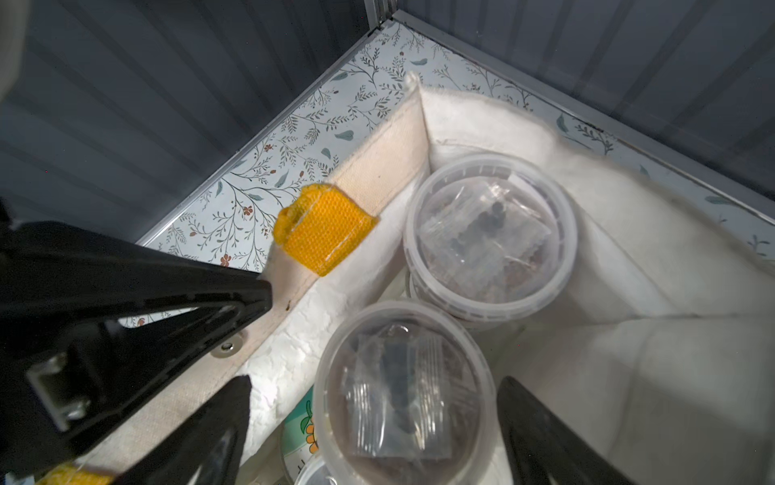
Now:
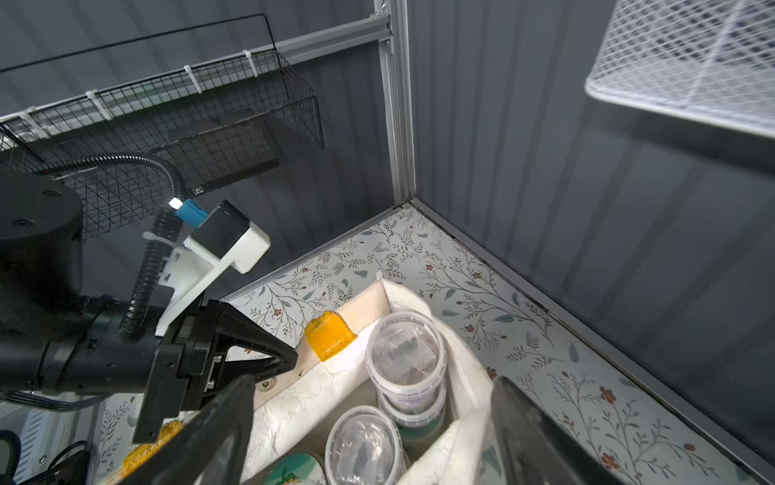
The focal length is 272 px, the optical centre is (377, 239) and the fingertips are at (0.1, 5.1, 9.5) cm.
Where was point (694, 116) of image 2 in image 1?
out of view
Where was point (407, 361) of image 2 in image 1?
[493, 251]
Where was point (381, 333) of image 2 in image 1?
[427, 207]
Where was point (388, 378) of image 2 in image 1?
[463, 292]
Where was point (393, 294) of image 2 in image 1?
[442, 125]
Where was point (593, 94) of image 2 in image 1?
out of view
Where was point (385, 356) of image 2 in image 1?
[445, 249]
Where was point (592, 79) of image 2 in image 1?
out of view
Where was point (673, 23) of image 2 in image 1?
out of view
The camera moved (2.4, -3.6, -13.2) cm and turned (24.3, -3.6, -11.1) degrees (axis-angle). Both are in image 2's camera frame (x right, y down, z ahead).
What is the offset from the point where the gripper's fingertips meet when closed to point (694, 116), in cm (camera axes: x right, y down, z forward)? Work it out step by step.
In image 1: out of view, so can't triangulate
Estimated depth ≈ 17.0 cm
Right of the camera ≈ 19.9 cm
Down from the camera ≈ -7.1 cm
Offset = (right, down, depth) - fingertips = (19.9, -7.1, 17.0) - (0.1, 5.1, 9.5) = (19.8, -12.2, 7.5) cm
Between the fingers? no
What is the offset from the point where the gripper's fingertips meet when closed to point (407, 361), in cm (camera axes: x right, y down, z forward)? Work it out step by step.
In image 1: (493, 251)
Lens distortion: small
With the camera's turn undone = (493, 251) rotated by (-24.3, 3.6, 11.1) degrees = (515, 408)
Disparity in x = 515 - 407 = 108 px
Pixels from centre = 515 - 377 = 138 px
Depth = (focal length · move right - pixels from centre · move ahead) / disparity = (272 · 2.4 - 138 · (-13.2)) / 108 = (652.8 - (-1821.6)) / 108 = 2474.4 / 108 = 22.9 cm
Right of the camera ≈ 2.5 cm
Down from the camera ≈ 9.6 cm
Offset = (right, down, depth) - fingertips = (2.5, 9.6, 22.9) - (0.1, 5.1, 9.5) = (2.4, 4.5, 13.4) cm
Between the fingers? no
